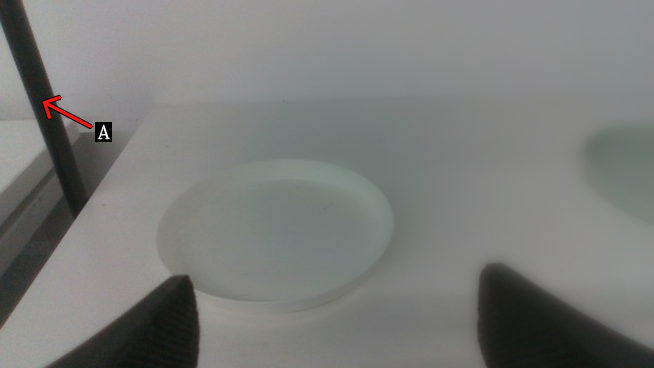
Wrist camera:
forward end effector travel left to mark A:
30.4 centimetres.
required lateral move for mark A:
Left.
